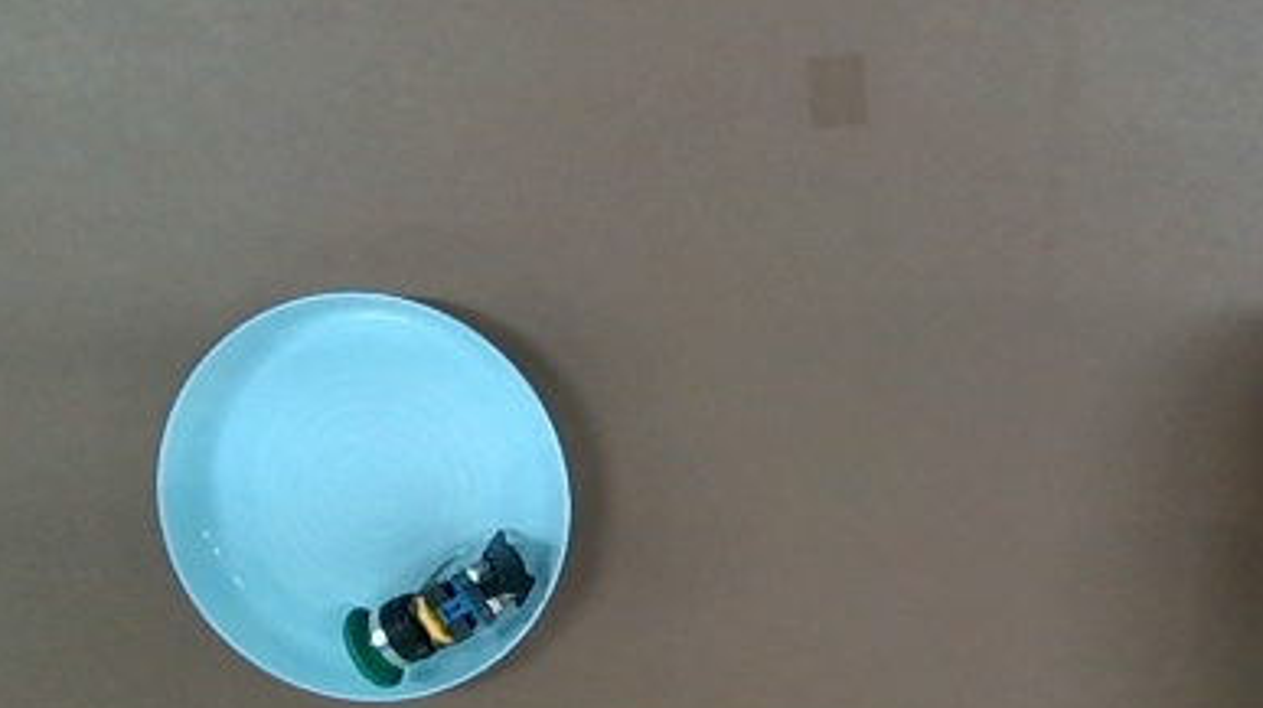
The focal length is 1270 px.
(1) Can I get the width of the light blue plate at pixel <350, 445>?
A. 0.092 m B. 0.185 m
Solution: B. 0.185 m
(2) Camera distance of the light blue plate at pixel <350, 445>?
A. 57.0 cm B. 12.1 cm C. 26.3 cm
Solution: A. 57.0 cm
